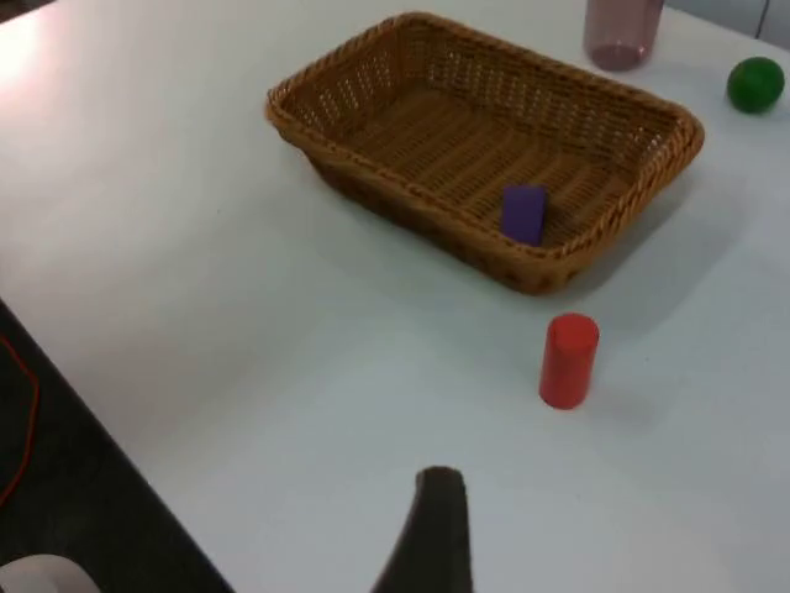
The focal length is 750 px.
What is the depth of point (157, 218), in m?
0.608
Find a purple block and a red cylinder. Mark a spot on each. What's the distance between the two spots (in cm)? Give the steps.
Purple block: at (525, 200), depth ≈ 53.4 cm
Red cylinder: at (572, 336), depth ≈ 42.4 cm
Offset across the image ≈ 9.4 cm
Depth offset = 53.4 − 42.4 = 11.0 cm
Total distance = √(offset across the image² + depth offset²) = √(9.4² + 11.0²) = 14.5 cm
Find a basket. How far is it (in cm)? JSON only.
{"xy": [426, 116], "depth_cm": 66.1}
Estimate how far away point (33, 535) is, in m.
1.269
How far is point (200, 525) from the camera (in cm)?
42.9
